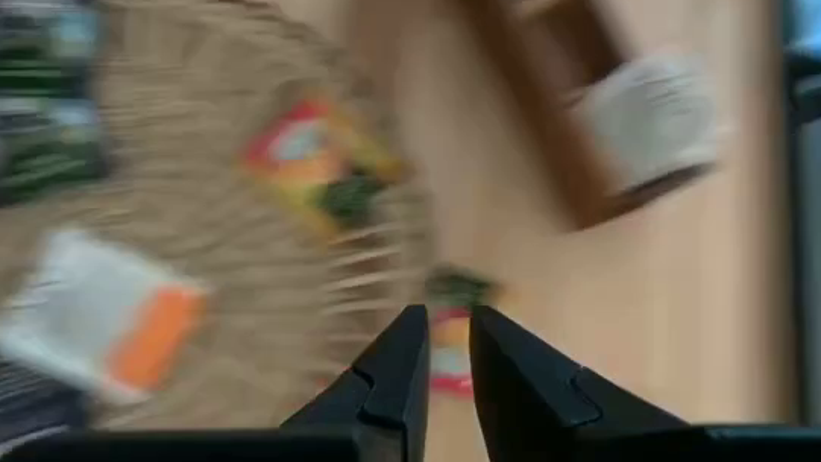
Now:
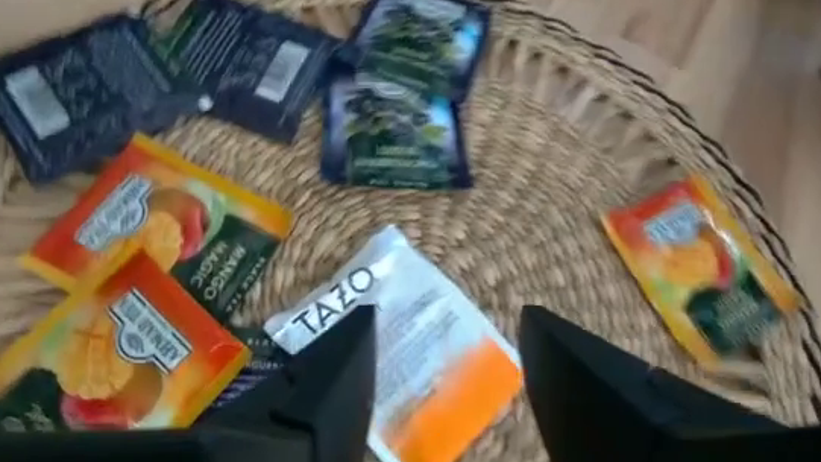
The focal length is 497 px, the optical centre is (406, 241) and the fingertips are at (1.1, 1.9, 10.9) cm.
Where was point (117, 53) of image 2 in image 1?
out of view
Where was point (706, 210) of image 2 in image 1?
[327, 120]
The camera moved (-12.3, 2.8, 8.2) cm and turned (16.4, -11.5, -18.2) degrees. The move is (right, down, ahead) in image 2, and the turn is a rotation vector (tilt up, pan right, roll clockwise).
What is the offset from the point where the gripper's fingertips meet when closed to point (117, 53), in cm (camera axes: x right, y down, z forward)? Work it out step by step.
Same point in image 1: out of view, so can't triangulate
Depth ≈ 22.0 cm
Right of the camera ≈ -13.0 cm
Down from the camera ≈ -8.4 cm
Offset = (right, down, depth) − fingertips = (-13.0, -8.4, 22.0) − (1.1, 1.9, 10.9) = (-14.1, -10.3, 11.1) cm
Would the fingertips close on that exact spot? no
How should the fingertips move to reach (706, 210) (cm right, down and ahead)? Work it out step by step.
Same point in image 1: (327, 120)
Lens distortion: small
Without the rotation = (327, 120) rotated by (-16.4, 11.5, 18.2) degrees = (445, 261)
Shift in x = 445 − 706 = -261 px
Pixels from centre = 445 − 406 = 39 px
Depth = (focal length × move right − pixels from centre × move ahead) ÷ shift = (497 × (-12.3) − 39 × 8.2) ÷ (-261) = (-6113.1 − 319.8) ÷ (-261) = -6432.9 ÷ (-261) = 24.6 cm
Right of the camera ≈ 15.0 cm
Down from the camera ≈ -1.5 cm
Offset = (right, down, depth) − fingertips = (15.0, -1.5, 24.6) − (1.1, 1.9, 10.9) = (13.9, -3.4, 13.7) cm
Would the fingertips close on that exact spot? no
